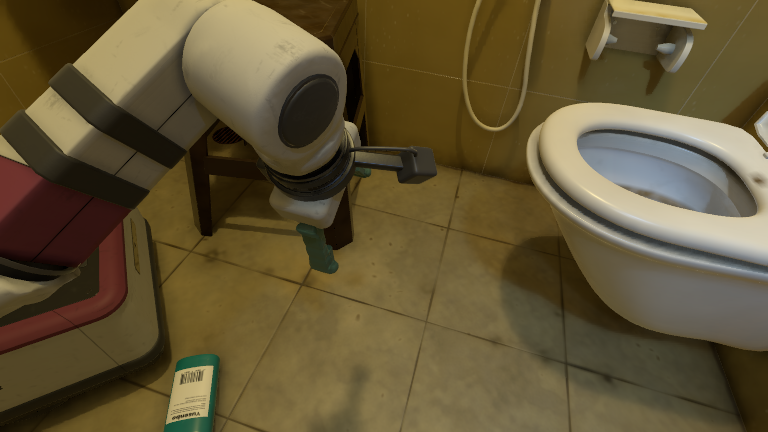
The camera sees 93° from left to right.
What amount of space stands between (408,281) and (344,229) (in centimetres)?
20.5

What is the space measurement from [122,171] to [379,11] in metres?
0.914

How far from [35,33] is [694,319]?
5.339ft

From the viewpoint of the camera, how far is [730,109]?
873 millimetres

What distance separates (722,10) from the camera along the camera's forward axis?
0.758m

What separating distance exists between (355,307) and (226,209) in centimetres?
47.6

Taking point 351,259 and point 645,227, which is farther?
point 351,259

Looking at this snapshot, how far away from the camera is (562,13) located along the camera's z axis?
0.841m

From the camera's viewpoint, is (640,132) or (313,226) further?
(640,132)

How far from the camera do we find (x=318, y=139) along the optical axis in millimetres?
218

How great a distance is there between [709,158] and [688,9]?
351mm

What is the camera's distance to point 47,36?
3.263ft

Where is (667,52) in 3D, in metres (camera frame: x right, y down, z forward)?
(0.600, -0.346, 0.770)

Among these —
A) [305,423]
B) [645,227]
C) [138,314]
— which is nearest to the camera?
[645,227]

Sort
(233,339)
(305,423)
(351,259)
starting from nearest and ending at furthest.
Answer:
(305,423) < (233,339) < (351,259)

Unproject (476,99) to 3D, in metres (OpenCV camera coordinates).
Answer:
(0.263, -0.331, 1.036)

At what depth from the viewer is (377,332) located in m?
0.783

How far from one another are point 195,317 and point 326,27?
652mm

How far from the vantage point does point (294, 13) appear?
73.1 cm

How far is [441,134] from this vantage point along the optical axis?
114.3 cm

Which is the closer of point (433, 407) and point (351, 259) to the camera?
point (433, 407)

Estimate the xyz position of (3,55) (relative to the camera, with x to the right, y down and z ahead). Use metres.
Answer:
(-0.955, -0.403, 0.914)

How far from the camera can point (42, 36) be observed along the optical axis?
983 mm
